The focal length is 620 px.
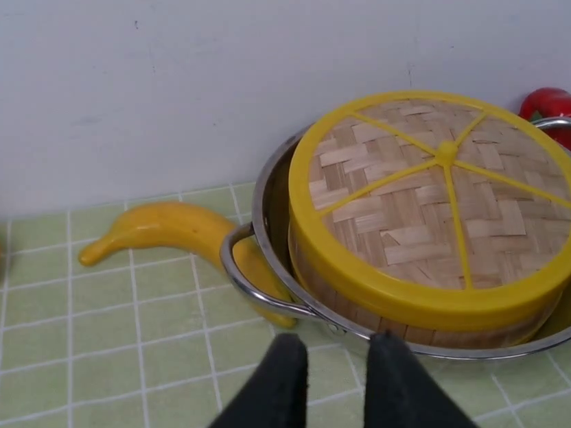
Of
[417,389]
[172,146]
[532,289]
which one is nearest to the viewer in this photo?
[417,389]

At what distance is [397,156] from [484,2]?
0.188m

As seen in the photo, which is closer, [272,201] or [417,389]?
[417,389]

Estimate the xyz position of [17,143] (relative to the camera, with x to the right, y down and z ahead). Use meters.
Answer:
(-0.209, -0.055, 0.503)

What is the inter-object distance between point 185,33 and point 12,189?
0.647ft

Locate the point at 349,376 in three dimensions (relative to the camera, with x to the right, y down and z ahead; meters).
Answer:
(0.045, 0.114, 0.431)

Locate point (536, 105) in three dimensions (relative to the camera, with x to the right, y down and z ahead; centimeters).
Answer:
(25.1, -10.8, 61.0)

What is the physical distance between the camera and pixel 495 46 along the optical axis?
565mm

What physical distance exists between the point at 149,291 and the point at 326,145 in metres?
0.179

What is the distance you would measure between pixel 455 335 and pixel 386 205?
97 millimetres

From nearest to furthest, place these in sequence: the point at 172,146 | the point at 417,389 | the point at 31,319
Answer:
the point at 417,389 < the point at 31,319 < the point at 172,146

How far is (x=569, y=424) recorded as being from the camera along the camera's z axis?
404mm

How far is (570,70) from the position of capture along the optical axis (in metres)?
0.610

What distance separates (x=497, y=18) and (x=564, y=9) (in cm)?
6.9

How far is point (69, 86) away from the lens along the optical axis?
0.482 metres

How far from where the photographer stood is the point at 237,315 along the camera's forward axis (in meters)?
0.473

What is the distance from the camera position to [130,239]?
51.1 cm

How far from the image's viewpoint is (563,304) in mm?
422

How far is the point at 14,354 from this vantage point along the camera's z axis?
449 mm

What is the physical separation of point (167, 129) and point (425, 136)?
21.5 cm

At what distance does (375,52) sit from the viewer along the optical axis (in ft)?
1.752

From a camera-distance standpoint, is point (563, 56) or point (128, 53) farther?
point (563, 56)

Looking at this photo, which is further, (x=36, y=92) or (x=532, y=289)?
(x=36, y=92)
